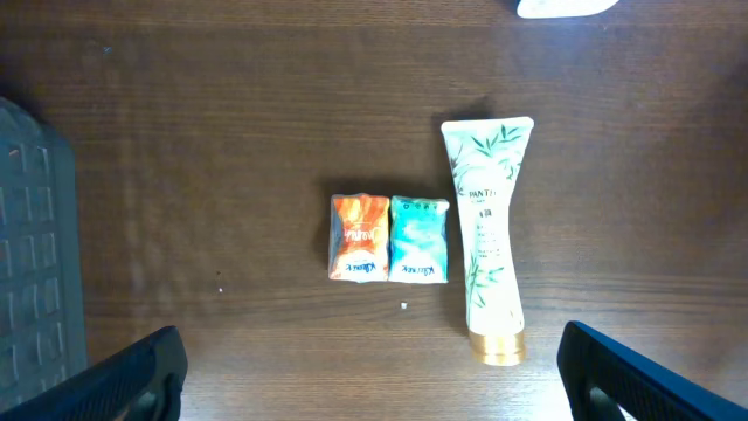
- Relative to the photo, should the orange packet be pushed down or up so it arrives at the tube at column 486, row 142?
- Up
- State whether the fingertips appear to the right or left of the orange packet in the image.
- Right
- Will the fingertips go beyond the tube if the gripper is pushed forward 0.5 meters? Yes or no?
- Yes
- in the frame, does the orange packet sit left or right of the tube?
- Left
